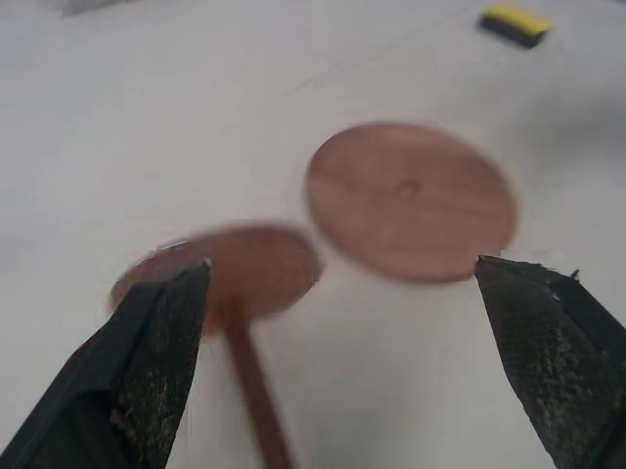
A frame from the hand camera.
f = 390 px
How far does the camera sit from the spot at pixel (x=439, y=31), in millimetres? about 454 mm
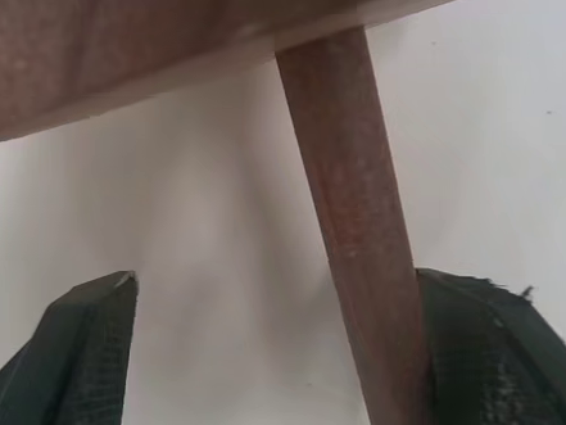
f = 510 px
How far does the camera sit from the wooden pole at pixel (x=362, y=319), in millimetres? about 82 mm
